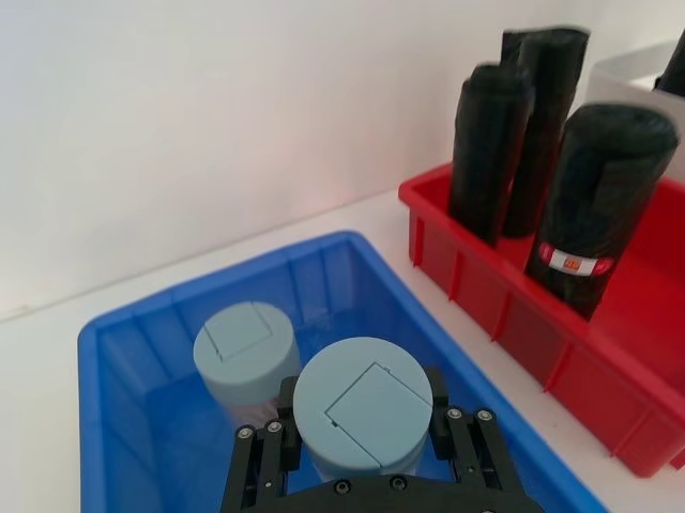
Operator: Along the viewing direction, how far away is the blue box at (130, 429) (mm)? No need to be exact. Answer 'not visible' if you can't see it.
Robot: The blue box at (130, 429) sits about 216 mm away.
